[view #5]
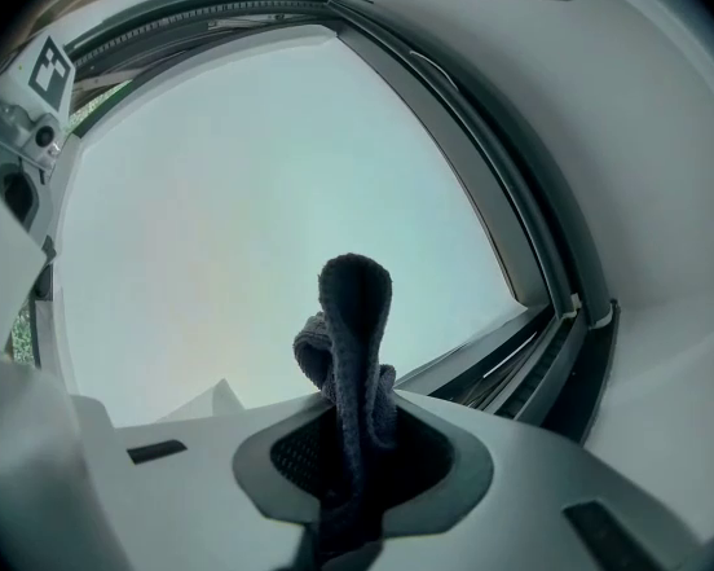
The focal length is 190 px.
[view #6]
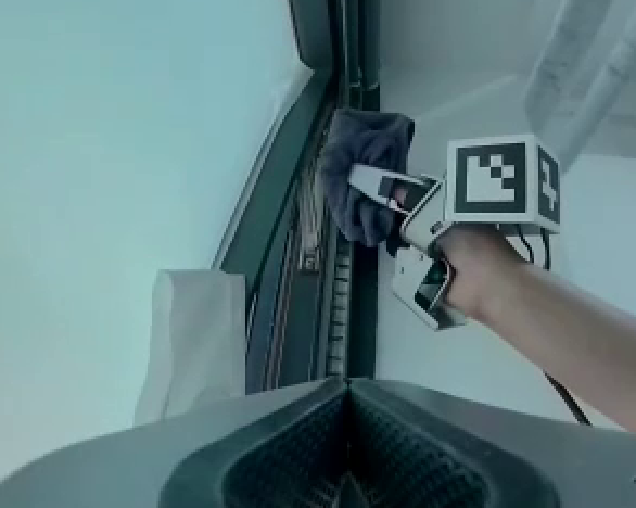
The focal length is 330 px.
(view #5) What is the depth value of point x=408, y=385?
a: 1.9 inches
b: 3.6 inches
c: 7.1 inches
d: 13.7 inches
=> c
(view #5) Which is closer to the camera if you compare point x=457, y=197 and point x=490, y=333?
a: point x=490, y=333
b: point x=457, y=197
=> a
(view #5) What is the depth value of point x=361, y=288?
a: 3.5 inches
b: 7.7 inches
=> a
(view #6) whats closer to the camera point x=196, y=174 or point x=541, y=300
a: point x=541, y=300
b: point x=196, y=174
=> a
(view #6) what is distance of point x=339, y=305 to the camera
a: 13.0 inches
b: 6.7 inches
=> a
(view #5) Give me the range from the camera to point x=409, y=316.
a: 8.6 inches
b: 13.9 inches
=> a
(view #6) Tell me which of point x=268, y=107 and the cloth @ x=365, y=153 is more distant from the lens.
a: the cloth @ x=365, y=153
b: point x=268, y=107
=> b
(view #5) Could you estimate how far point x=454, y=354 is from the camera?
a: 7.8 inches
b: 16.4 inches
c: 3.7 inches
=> a
